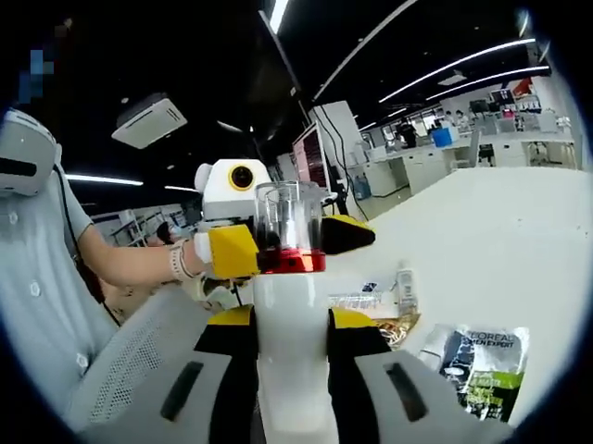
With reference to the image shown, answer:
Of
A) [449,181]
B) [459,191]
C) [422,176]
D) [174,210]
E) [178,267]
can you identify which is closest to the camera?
[178,267]

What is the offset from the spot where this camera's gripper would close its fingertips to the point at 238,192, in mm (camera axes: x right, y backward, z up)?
(-66, -54, 84)

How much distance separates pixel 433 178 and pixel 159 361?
2.92 metres

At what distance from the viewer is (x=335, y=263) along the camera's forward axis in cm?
46.2

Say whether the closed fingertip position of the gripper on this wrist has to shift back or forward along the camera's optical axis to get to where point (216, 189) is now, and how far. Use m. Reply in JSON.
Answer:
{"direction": "forward", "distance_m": 0.046}

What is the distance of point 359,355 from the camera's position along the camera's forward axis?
0.06 m

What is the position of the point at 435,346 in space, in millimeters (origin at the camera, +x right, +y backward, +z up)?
(146, -130, -129)

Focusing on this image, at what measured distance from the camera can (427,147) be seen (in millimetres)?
2350

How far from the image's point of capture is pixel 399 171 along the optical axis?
10.810 feet

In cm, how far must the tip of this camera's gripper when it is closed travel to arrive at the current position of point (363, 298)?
18.7

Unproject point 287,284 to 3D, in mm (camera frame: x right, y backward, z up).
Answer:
(-3, -87, -29)

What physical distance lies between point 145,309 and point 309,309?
0.25m

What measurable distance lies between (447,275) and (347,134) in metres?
4.57

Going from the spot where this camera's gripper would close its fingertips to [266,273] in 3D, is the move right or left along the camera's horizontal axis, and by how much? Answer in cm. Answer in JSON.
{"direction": "left", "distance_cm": 2.5}

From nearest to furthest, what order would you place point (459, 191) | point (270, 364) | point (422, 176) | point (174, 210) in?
point (270, 364) → point (459, 191) → point (422, 176) → point (174, 210)

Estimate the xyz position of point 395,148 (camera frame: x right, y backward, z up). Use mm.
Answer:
(2155, -3577, 1584)

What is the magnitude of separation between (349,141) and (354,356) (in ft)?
15.36

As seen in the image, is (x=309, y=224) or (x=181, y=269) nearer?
(x=309, y=224)

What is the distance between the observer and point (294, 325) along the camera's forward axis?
0.08m

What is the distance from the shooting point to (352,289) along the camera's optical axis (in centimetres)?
33.9

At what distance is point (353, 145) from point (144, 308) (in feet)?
15.16

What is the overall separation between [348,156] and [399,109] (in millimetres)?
2524

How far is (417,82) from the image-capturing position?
3257 millimetres

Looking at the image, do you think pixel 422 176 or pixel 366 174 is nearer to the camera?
pixel 422 176

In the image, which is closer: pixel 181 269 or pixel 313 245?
pixel 313 245

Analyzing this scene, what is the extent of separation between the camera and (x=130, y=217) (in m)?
3.67

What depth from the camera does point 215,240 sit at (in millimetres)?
96
